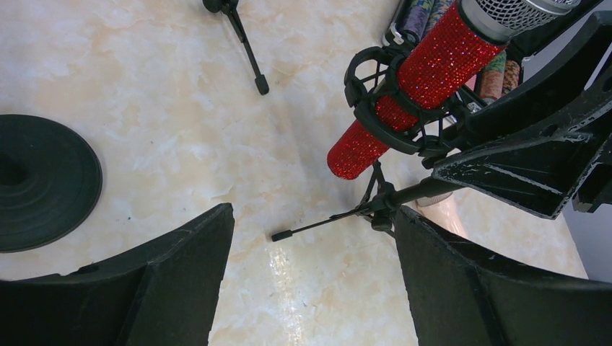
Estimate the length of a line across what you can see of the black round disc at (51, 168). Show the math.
Actual span ~ 10.2 cm
Edge pixels: (51, 120), (51, 242)
Span in the image = 242 - 120 = 122 px
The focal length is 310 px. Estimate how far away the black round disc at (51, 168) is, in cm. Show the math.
Depth = focal length * actual span / span in the image = 310 * 10.2 / 122 = 25.9 cm
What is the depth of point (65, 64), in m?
0.287
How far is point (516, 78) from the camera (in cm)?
59.3
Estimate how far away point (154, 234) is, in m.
0.282
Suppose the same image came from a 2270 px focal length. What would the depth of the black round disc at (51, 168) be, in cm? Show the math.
Depth = focal length * actual span / span in the image = 2270 * 10.2 / 122 = 189.8 cm
